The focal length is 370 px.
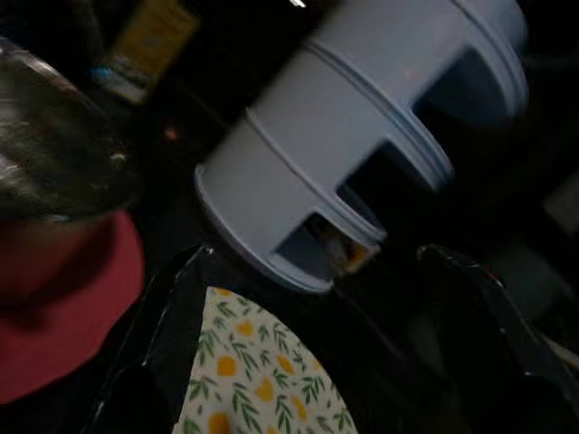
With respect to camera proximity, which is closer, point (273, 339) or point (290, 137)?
point (273, 339)

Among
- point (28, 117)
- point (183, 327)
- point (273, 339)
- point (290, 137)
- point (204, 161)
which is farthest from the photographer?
point (204, 161)

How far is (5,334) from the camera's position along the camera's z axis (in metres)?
0.148

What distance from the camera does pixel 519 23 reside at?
0.340m

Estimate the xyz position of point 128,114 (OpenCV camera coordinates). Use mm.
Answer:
(-191, -119, 426)

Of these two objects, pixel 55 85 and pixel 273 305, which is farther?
pixel 273 305

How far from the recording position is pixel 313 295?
17.85 inches

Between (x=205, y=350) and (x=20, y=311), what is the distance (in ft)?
0.356

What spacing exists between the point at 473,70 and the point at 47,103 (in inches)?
14.07

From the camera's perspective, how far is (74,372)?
0.162 metres

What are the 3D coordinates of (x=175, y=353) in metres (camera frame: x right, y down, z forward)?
(-0.024, 0.028, 0.075)

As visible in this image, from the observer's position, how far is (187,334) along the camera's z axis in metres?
0.082

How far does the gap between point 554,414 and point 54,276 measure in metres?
0.198

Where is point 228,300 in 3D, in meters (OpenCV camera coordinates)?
(-0.051, 0.066, 0.289)

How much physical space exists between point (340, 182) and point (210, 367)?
20.7 cm

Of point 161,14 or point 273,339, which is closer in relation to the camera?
point 273,339

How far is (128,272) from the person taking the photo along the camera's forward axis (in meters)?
0.218

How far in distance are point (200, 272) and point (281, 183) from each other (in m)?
0.275

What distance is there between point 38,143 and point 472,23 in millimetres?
343

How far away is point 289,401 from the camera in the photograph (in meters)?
0.262

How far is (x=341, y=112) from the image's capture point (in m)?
0.346

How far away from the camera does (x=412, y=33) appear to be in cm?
32.6

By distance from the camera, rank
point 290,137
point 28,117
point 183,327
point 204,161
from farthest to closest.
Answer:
1. point 204,161
2. point 290,137
3. point 28,117
4. point 183,327
